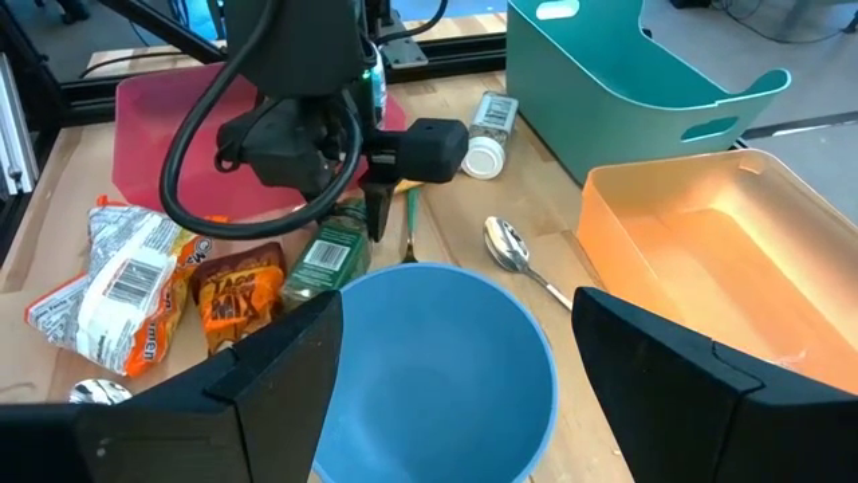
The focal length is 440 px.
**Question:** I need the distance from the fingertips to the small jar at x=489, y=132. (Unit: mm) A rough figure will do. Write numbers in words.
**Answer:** Three hundred sixty-eight millimetres.

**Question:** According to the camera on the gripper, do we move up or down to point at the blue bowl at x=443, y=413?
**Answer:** Down.

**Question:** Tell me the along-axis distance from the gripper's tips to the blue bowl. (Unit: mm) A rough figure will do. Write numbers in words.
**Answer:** One hundred thirty-five millimetres.

